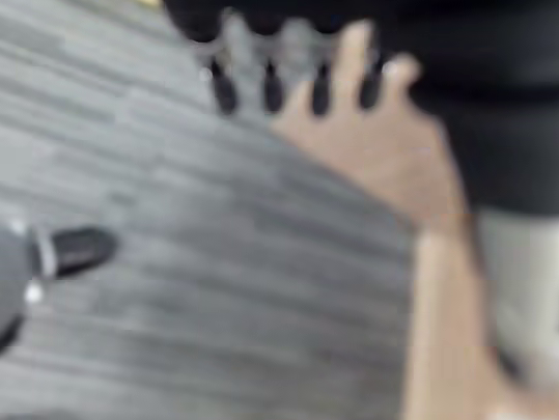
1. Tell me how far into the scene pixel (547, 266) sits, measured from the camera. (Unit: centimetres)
From the viewpoint of this photo, pixel (547, 266) is 17.4 cm away.
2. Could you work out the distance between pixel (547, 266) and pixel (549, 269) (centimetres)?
As the crow flies, pixel (547, 266) to pixel (549, 269) is 0.4 cm.
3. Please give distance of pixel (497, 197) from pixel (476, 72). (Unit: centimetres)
The straight-line distance between pixel (497, 197) and pixel (476, 72) is 6.3 cm.
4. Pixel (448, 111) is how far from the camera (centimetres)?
As far as I can tell, pixel (448, 111) is 9.9 cm from the camera.
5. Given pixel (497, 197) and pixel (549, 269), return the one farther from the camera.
Measured from the camera, the farther of pixel (497, 197) and pixel (549, 269) is pixel (549, 269).
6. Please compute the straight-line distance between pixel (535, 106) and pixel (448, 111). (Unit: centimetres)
Taking depth into account, pixel (535, 106) and pixel (448, 111) are 2.3 cm apart.
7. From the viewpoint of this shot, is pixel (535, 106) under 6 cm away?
No
